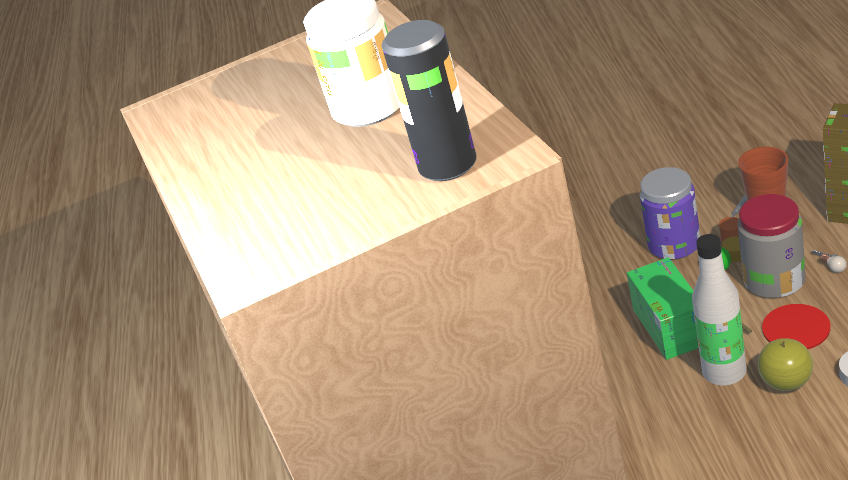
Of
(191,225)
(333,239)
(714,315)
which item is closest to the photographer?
(333,239)

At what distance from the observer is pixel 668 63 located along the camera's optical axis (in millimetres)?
2334

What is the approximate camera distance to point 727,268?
1.845 m

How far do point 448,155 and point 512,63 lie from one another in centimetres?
147.3

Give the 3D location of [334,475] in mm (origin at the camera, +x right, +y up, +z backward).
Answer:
(-82, -216, -1117)

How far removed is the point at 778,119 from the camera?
210.9 cm

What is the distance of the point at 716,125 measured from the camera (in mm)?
2139

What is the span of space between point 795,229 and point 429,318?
2.698 feet

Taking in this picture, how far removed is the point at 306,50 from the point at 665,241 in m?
0.769

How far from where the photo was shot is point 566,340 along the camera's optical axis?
1.149 meters

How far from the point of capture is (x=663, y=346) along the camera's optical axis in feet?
5.621

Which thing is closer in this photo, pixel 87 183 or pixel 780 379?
pixel 780 379

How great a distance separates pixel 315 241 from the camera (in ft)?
3.393

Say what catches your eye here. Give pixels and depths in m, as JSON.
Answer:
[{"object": "cup", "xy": [764, 171], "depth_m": 1.909}, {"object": "bottle", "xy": [717, 317], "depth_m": 1.588}]

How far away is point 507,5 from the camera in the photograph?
267.4 cm

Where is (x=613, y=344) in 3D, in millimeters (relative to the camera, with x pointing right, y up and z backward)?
(276, -152, -1776)

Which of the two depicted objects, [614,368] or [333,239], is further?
[614,368]

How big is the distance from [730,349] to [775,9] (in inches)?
40.02
